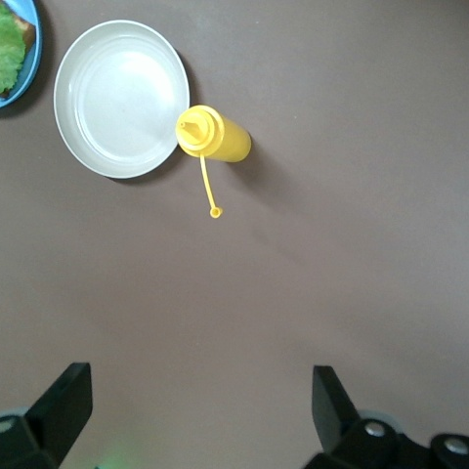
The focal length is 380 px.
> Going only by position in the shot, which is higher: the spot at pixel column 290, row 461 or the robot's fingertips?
the robot's fingertips
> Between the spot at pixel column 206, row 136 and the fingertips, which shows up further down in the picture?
the fingertips
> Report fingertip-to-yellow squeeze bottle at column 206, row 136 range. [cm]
~23.6 cm
